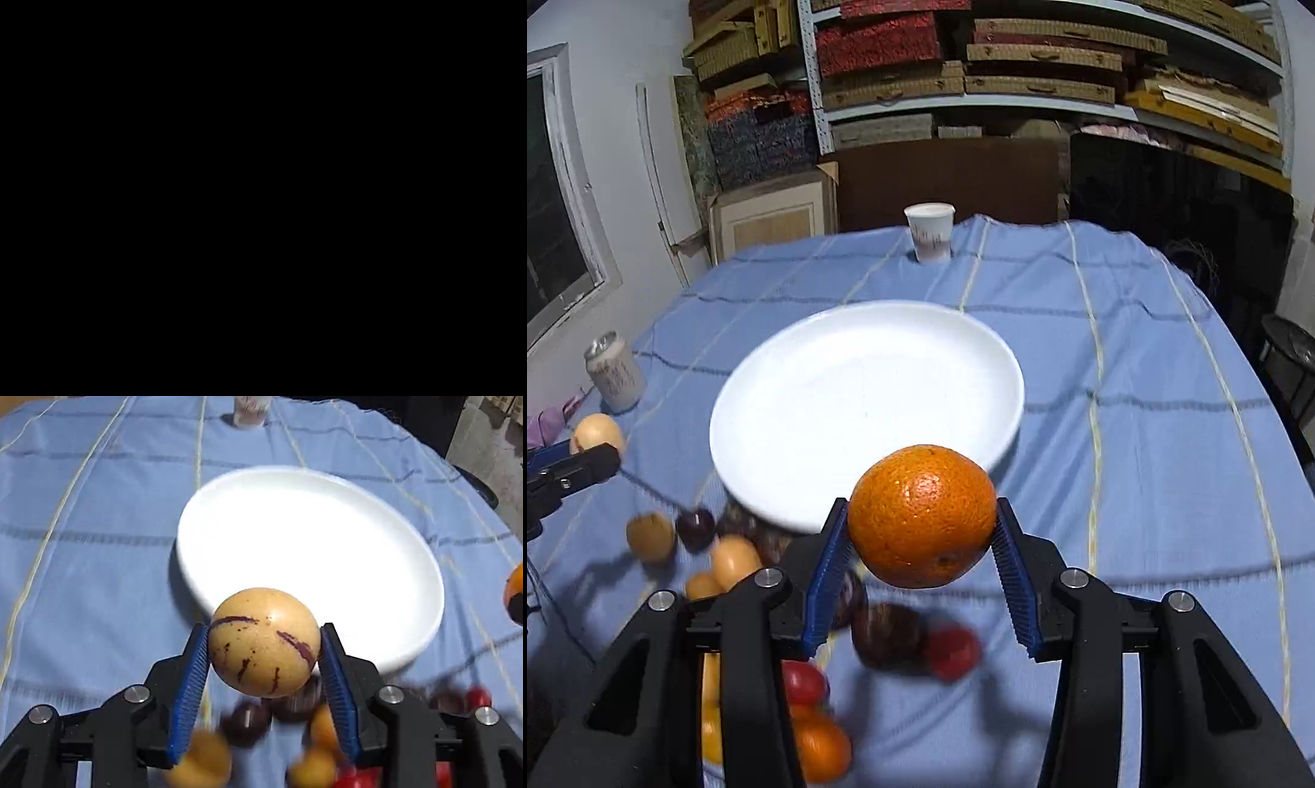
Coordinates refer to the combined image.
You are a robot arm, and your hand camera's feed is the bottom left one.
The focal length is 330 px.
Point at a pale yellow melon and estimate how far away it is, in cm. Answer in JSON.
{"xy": [265, 642], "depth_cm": 10.1}
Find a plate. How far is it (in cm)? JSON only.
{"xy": [311, 563], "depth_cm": 31.8}
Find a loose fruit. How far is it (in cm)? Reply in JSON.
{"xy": [311, 783], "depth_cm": 16.0}
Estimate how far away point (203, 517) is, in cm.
30.6
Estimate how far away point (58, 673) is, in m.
0.19
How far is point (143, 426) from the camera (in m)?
0.49
